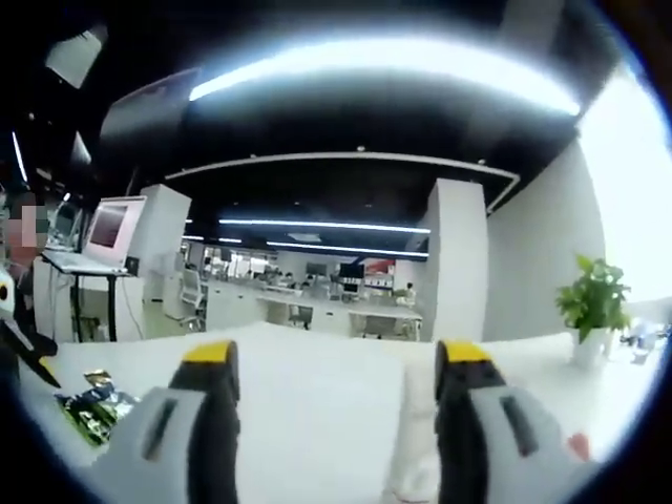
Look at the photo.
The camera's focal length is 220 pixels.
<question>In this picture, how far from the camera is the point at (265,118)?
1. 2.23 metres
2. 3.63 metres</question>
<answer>1</answer>
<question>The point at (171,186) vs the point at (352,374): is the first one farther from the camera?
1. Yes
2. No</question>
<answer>1</answer>
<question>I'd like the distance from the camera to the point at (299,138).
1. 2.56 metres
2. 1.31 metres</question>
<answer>1</answer>
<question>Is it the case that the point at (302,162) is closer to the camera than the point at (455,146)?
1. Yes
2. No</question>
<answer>2</answer>
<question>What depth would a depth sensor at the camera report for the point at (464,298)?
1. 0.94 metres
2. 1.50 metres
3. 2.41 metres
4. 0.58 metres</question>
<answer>3</answer>
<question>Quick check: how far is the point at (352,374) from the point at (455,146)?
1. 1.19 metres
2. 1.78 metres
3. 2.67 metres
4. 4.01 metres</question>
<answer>3</answer>
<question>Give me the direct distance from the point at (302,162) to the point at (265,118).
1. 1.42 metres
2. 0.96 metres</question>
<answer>2</answer>
